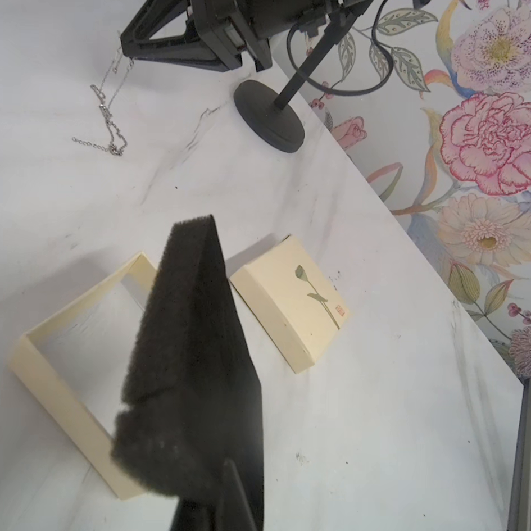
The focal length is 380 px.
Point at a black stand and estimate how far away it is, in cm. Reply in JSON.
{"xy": [261, 105], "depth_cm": 48.9}
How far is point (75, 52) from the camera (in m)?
0.349
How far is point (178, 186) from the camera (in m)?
0.333
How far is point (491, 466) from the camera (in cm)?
38.0
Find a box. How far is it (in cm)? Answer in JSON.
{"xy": [287, 293], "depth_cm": 30.4}
